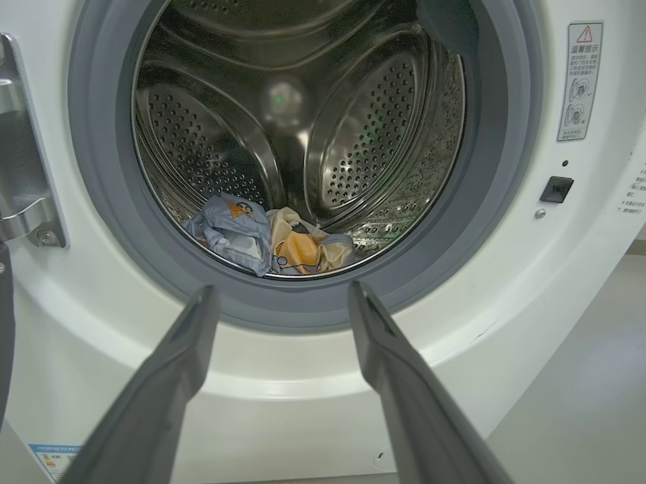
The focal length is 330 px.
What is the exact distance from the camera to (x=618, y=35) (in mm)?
209

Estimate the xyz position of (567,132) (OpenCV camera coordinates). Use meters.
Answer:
(0.176, -0.080, 0.242)

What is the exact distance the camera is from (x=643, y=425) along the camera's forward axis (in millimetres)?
623

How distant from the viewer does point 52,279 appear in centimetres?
21.5

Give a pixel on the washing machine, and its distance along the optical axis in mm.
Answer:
(597, 269), 300 mm

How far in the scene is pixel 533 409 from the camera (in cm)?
61.8

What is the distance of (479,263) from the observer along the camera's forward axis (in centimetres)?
29.8

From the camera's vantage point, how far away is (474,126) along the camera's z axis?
26.3 cm

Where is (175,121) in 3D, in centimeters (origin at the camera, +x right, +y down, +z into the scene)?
(-21.4, -17.7, 45.2)

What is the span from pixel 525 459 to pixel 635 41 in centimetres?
58.4

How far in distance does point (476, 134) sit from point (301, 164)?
33.3 cm

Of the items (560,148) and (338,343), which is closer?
(560,148)

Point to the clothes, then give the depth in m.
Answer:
(267, 234), 0.376 m

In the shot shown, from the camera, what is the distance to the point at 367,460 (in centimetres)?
42.1

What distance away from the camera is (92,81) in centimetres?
16.5

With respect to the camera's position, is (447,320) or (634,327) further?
(634,327)

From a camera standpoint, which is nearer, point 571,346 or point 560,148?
point 560,148

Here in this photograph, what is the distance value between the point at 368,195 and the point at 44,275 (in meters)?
0.450

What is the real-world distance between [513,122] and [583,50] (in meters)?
0.058
